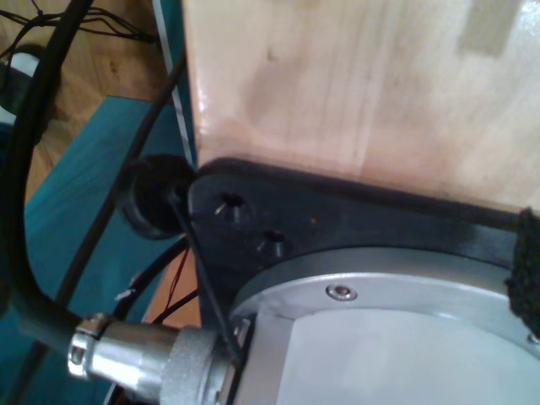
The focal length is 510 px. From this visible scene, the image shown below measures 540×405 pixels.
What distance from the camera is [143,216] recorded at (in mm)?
145

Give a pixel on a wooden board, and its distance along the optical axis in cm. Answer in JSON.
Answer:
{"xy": [338, 83], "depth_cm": 10.8}

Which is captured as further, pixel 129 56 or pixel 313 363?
pixel 129 56

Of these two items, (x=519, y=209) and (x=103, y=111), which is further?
(x=103, y=111)

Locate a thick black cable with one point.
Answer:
(13,208)

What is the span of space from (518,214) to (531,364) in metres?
0.040

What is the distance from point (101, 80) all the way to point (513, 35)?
113.6 centimetres

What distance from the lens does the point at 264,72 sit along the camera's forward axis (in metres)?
0.110

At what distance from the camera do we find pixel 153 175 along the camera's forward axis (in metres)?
0.146

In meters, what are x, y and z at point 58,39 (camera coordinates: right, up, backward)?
(-0.105, 0.083, -0.259)

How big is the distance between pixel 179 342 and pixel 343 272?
53 mm

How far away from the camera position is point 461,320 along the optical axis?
13.4cm

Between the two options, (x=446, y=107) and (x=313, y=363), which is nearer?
(x=446, y=107)

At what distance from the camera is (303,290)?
14.2 centimetres

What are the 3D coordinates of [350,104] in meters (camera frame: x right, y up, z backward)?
(0.018, 0.022, -0.111)

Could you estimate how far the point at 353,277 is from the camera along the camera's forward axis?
13.2 cm

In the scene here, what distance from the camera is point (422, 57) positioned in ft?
0.328

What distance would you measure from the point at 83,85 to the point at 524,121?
45.98 inches

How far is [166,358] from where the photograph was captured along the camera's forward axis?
14.8cm

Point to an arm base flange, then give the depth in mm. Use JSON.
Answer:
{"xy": [380, 337], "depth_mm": 133}
